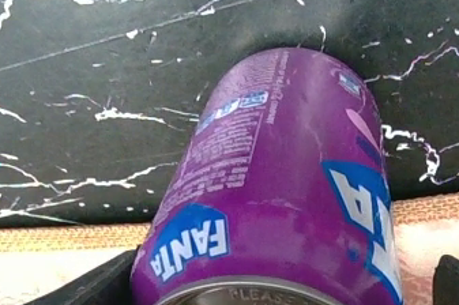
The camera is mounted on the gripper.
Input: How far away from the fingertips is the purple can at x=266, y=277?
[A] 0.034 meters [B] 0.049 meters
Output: B
